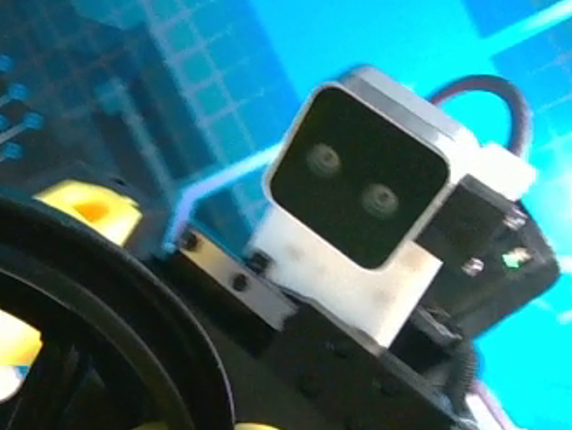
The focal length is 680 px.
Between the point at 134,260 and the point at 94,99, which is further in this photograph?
the point at 94,99

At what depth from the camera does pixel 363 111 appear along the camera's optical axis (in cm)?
17.2

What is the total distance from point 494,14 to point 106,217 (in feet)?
2.07

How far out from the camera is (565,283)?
30.08 inches

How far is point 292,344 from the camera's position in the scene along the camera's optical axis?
19.5 centimetres

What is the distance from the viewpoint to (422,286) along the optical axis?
20.6 cm

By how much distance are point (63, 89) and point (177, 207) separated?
186 mm

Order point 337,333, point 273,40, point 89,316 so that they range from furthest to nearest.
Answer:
1. point 273,40
2. point 337,333
3. point 89,316

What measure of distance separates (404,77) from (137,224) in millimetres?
581

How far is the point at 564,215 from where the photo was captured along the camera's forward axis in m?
0.75

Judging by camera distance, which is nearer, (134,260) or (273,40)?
(134,260)

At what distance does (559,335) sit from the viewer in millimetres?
778

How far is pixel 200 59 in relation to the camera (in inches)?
28.64

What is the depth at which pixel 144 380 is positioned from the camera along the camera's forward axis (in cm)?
8.2

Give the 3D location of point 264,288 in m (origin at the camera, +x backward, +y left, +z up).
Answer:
(-0.206, 0.007, -0.022)

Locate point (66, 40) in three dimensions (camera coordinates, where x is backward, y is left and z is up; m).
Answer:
(-0.727, 0.244, 0.195)

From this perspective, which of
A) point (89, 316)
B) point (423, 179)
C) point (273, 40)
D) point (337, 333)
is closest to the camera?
point (89, 316)

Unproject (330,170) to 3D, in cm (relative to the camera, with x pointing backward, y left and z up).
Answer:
(-18.2, -1.1, 1.2)

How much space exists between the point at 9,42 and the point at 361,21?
1.276 feet

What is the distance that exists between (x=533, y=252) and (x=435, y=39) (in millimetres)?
507

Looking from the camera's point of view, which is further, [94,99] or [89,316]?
[94,99]

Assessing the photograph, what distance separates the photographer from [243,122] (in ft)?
2.42
